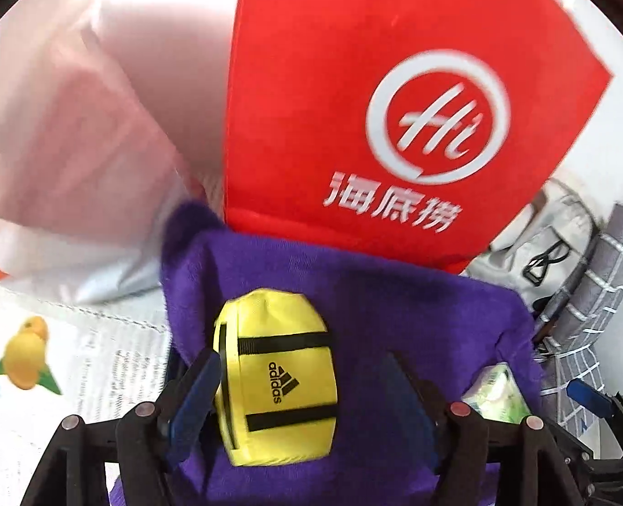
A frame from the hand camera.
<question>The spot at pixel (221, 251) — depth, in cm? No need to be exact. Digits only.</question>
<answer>19</answer>
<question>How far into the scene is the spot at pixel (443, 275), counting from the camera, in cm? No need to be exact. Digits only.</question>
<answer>23</answer>
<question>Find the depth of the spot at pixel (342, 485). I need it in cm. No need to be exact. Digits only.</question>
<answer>14</answer>
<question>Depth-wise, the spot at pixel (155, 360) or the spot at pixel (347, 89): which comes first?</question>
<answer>spot at pixel (347, 89)</answer>
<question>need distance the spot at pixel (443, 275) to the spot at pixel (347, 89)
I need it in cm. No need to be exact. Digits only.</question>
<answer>18</answer>
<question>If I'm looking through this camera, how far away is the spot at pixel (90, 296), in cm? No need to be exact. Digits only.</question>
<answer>15</answer>
